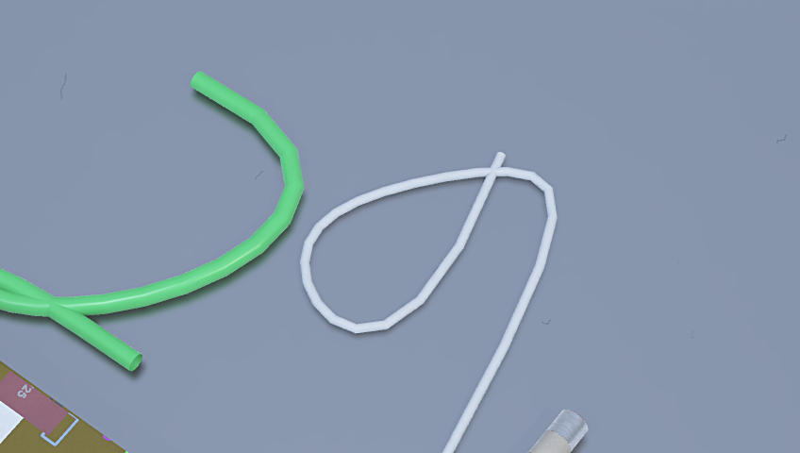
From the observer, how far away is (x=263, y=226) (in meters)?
0.714

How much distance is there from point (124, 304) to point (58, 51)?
111mm

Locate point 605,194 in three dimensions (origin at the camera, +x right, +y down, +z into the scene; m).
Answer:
(0.071, -0.011, 0.725)

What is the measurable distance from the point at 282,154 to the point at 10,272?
0.335ft

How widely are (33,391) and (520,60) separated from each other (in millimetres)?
215

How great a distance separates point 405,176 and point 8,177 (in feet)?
0.457

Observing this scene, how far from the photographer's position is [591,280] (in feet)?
2.324

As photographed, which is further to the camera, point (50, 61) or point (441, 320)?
point (50, 61)

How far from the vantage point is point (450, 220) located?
2.366ft

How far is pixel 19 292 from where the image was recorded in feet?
2.308

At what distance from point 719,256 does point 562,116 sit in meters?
0.077

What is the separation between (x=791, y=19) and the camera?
0.760m

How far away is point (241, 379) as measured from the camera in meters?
0.693

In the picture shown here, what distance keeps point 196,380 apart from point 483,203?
11.7 centimetres

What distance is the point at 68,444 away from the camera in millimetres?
654

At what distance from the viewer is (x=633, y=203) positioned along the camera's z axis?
72.3cm

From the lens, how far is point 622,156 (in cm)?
73.3

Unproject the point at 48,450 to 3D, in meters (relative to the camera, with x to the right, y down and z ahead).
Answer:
(-0.110, 0.070, 0.653)

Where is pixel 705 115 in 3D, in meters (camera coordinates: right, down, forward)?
(0.108, -0.039, 0.740)

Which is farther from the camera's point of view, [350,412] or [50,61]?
[50,61]
